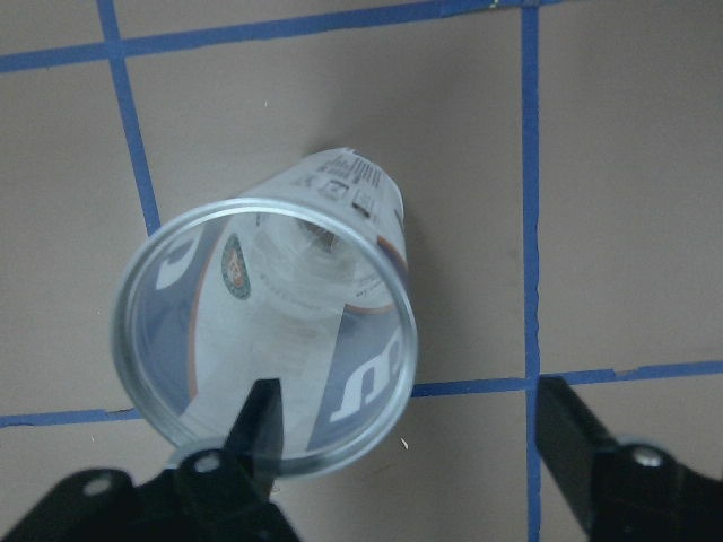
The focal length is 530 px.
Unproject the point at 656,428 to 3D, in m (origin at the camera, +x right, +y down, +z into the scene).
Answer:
(0.199, 0.111, 0.366)

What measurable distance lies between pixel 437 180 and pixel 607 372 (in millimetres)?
174

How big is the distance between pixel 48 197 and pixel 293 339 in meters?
0.211

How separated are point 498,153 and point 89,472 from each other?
27.7 centimetres

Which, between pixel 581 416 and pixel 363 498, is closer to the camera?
pixel 581 416

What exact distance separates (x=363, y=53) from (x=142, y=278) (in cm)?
20.0

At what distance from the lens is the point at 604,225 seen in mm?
329

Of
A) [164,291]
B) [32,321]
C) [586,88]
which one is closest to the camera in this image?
[164,291]

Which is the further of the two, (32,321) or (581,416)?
(32,321)

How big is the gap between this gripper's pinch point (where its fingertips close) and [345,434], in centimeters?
2.8

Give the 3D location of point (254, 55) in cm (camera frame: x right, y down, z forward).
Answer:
(-6.8, -12.4, 30.8)

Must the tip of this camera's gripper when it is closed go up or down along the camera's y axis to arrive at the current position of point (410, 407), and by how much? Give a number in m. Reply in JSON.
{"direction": "down", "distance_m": 0.058}

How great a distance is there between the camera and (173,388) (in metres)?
0.178

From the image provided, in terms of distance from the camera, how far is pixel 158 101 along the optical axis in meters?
0.317

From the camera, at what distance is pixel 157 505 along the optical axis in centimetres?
9.9

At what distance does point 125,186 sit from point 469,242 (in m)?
0.219

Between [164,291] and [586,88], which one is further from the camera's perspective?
[586,88]

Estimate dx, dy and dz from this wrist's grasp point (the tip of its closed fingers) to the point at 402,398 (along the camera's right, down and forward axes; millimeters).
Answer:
(-2, 1, 5)

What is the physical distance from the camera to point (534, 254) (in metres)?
0.335

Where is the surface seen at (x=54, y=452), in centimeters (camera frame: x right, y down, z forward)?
(-23.3, 13.6, 38.8)

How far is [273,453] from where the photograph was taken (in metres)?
0.112

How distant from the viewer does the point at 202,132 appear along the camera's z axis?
0.321 m

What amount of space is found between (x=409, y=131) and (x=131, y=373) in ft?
0.700

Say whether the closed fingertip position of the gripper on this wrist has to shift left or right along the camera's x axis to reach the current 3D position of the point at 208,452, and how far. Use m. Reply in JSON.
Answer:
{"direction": "left", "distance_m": 0.044}

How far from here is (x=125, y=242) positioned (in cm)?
34.2

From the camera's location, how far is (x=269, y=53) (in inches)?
12.09

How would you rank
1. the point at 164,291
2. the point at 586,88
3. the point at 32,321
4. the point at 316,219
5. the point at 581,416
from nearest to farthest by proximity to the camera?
the point at 581,416 < the point at 316,219 < the point at 164,291 < the point at 586,88 < the point at 32,321
